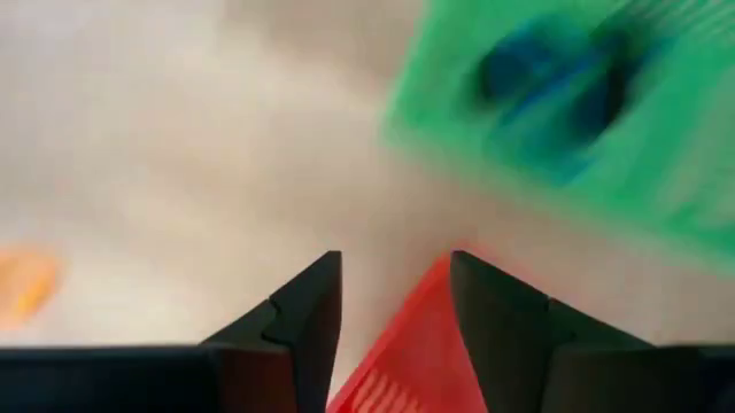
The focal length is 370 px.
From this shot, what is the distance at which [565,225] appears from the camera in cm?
19.8

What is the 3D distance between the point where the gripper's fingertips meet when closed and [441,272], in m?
0.108

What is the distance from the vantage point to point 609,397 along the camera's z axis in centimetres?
4.9

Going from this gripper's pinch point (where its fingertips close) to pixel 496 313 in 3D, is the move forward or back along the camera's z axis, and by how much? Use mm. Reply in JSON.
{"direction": "back", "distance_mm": 31}

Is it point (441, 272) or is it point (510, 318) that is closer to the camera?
point (510, 318)

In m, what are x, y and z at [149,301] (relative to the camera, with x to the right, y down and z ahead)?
(-0.139, 0.062, 0.238)

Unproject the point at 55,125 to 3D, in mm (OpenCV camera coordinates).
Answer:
(-191, -49, 228)

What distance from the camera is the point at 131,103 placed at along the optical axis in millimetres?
220

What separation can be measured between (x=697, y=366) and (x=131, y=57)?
0.267 meters

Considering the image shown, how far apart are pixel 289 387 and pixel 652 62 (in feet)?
0.720

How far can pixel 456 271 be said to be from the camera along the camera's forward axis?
10.2 cm

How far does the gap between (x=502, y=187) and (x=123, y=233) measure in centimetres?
23.0

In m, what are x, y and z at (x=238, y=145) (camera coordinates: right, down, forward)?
(-0.074, -0.034, 0.215)

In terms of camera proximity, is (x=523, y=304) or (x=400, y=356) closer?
(x=523, y=304)

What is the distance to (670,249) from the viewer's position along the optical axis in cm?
19.3

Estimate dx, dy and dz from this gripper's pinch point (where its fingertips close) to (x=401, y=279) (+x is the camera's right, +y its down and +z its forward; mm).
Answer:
(10, 24, 105)

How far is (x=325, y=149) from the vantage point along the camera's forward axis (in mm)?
209

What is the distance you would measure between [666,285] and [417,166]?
14.6cm

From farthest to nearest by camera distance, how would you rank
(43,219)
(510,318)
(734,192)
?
(43,219), (734,192), (510,318)

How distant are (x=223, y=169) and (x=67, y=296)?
144 mm

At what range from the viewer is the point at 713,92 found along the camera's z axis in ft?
0.575

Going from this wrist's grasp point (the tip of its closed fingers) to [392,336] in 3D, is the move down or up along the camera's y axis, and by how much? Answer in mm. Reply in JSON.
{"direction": "down", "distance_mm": 59}

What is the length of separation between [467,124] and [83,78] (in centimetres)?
22.7

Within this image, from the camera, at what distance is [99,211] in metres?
0.233

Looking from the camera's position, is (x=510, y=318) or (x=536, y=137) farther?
(x=536, y=137)

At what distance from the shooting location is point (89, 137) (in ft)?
0.744

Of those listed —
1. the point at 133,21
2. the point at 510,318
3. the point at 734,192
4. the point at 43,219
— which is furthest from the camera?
the point at 43,219
